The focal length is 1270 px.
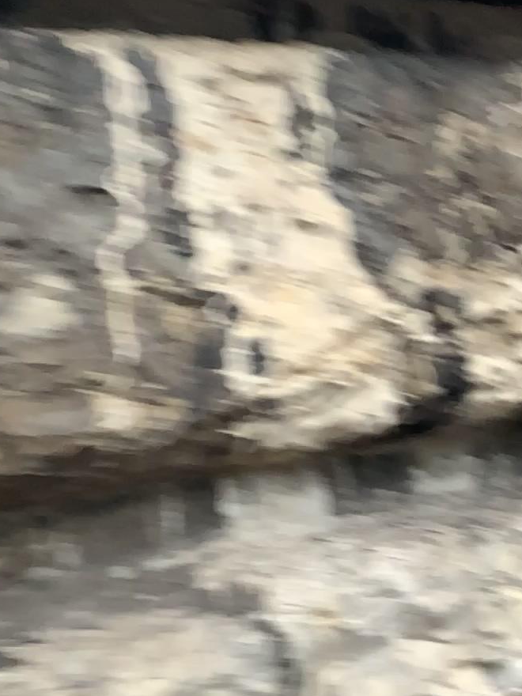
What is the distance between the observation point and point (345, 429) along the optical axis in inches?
41.4

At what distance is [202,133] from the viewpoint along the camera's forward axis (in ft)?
3.20

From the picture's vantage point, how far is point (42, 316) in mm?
889

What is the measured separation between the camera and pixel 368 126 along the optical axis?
3.50 ft

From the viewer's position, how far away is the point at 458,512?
44.3 inches

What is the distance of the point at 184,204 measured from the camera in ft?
3.16

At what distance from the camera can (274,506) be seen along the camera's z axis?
1.07m

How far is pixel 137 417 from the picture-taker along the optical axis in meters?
0.93

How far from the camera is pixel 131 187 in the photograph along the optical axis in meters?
0.94
